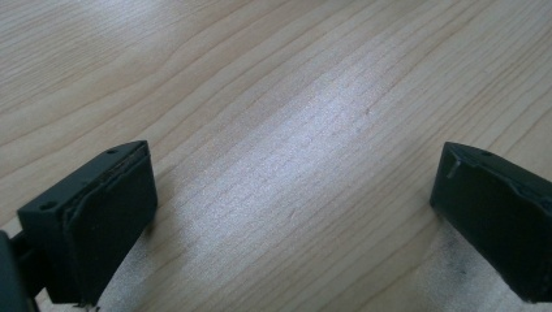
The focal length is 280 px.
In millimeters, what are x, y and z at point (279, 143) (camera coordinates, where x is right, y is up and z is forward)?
(1, 5, 105)

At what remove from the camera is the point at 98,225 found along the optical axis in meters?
0.06

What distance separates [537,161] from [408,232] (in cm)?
5.9

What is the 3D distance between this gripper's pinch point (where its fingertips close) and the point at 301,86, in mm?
31

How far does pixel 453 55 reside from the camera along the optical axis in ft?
0.41

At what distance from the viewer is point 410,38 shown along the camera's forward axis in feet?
0.41

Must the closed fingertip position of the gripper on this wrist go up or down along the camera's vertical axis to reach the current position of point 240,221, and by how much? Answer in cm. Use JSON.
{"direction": "down", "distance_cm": 2.0}

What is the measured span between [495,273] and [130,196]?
0.370 ft

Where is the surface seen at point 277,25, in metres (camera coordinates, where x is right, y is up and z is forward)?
(0.001, 0.059, 0.127)

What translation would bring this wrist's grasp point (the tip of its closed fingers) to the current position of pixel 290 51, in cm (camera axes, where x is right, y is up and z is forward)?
(-0.3, 4.7, 1.0)

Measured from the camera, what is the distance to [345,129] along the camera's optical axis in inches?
4.26

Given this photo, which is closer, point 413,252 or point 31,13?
point 413,252

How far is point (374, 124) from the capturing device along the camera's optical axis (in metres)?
0.11

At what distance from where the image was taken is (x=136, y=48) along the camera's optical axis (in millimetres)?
121

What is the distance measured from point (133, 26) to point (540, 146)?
0.17 metres

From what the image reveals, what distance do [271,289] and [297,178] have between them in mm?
37

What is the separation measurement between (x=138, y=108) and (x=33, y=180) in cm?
4.3

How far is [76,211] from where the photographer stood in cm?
5.4

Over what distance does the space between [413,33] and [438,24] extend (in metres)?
0.01

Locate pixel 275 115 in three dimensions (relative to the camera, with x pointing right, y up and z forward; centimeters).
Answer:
(0.0, 1.6, 11.0)

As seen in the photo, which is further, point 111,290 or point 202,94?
point 202,94

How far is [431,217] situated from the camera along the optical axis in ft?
0.32

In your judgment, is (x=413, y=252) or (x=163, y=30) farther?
(x=163, y=30)

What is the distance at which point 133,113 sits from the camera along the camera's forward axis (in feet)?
0.36

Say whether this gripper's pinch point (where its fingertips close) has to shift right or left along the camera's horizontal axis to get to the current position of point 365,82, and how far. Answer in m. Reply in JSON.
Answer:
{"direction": "right", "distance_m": 0.027}
